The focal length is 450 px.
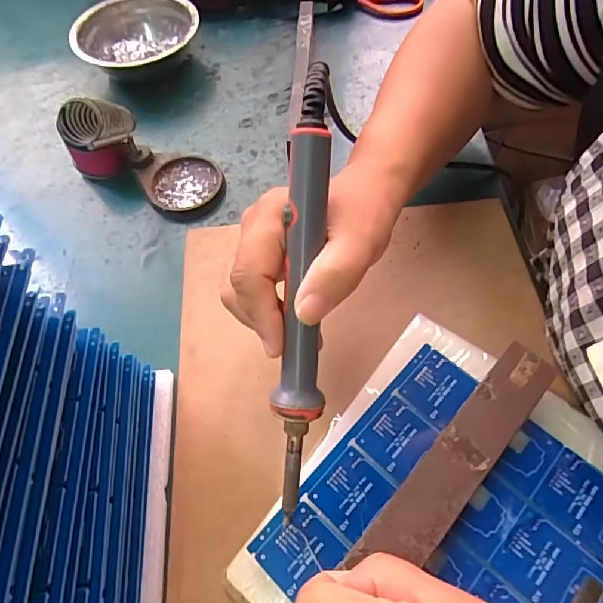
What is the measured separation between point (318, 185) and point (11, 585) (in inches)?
8.03

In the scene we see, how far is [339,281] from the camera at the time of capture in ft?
0.651

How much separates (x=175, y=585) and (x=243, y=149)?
347 millimetres

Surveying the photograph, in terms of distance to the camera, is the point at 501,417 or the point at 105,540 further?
the point at 501,417

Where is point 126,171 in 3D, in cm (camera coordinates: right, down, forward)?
(-15.9, -11.8, 40.9)

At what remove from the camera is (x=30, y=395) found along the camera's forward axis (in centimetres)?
20.3

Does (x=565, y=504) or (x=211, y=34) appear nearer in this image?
(x=565, y=504)

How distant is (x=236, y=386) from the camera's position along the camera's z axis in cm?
31.3

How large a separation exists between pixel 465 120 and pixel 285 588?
30.9 cm

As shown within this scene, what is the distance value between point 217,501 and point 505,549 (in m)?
0.164

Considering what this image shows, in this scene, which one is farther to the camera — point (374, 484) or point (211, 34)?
point (211, 34)

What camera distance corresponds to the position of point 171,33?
1.617 ft

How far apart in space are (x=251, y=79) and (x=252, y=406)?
0.343 metres

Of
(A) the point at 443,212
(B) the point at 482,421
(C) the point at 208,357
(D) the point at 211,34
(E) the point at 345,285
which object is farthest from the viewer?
(D) the point at 211,34

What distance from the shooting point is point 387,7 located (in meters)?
0.493

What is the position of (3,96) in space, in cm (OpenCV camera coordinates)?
(-31.7, -21.8, 47.9)

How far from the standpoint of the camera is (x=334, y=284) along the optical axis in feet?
0.651

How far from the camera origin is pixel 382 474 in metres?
0.258

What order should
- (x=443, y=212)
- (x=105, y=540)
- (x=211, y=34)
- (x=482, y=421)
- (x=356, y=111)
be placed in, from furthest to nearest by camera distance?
(x=211, y=34) > (x=356, y=111) > (x=443, y=212) > (x=482, y=421) > (x=105, y=540)

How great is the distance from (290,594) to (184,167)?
0.342 meters

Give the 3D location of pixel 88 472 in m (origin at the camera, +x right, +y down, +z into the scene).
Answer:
(-0.108, 0.087, 0.229)

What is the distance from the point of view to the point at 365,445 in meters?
0.267

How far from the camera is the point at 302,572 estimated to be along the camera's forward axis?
23.6cm
